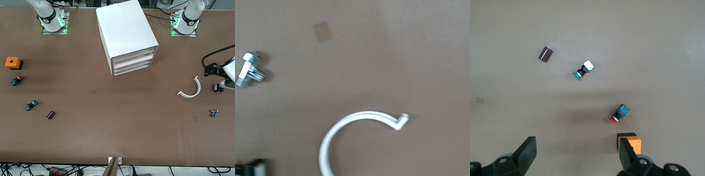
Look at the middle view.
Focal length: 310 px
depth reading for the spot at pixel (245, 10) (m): 0.528
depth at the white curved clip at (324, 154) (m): 0.532
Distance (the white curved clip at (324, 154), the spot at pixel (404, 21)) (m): 0.258
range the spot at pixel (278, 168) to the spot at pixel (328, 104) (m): 0.147
